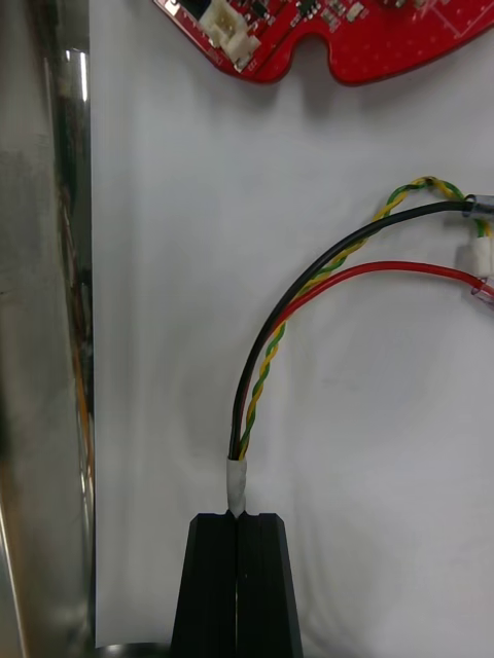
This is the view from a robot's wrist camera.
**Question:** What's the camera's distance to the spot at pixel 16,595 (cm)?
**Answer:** 10.5 centimetres.

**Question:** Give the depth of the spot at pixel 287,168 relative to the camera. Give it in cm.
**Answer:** 9.0 centimetres.

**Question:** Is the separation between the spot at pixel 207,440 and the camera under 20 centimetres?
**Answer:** Yes.

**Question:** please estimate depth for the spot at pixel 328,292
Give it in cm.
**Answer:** 9.7 centimetres.

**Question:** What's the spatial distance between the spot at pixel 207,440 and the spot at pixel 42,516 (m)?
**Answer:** 0.048 metres.

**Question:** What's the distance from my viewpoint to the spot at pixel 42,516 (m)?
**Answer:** 0.108 metres.

